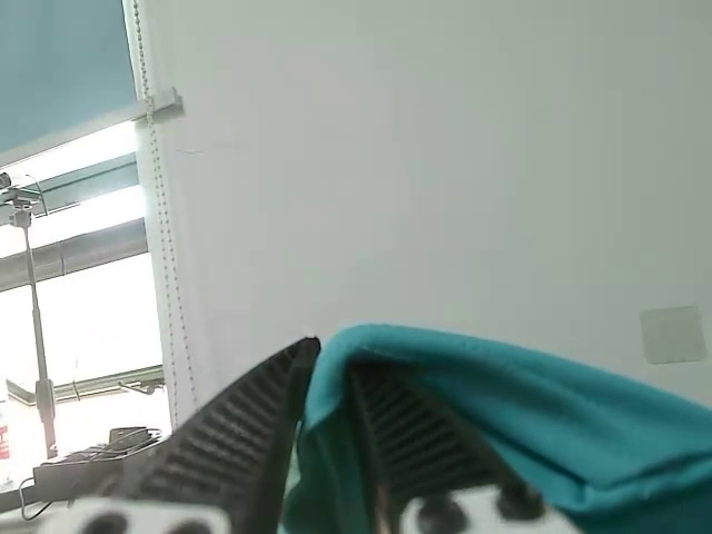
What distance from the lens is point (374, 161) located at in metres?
0.648

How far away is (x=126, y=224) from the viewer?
1.002m

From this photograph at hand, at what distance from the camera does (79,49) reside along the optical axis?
1.046 m

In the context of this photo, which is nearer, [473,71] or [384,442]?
[384,442]

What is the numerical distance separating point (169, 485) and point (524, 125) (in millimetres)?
607

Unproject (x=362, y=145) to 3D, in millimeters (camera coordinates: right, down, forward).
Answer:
(10, -162, 655)

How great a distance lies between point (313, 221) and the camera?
66.2cm

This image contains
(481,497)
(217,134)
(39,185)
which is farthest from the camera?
(39,185)

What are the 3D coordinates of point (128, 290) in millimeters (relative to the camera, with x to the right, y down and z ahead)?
(-453, 43, 1009)

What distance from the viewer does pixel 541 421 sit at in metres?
0.122

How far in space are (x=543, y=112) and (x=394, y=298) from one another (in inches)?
11.16

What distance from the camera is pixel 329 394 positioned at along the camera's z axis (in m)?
0.118

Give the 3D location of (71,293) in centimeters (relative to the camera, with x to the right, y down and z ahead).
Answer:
(-58.6, 5.0, 104.4)

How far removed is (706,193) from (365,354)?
0.581 m

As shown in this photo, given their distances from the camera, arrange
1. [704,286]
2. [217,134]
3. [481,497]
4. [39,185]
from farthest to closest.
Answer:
[39,185]
[217,134]
[704,286]
[481,497]

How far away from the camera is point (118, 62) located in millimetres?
1007

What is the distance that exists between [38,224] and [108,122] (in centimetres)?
35.4

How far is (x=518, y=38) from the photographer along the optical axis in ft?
2.009

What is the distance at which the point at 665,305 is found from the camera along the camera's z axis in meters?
0.550

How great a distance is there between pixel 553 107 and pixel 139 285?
810mm

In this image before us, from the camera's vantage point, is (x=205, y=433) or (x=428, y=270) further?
(x=428, y=270)

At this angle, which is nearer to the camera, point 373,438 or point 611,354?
point 373,438

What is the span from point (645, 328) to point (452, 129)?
12.54 inches
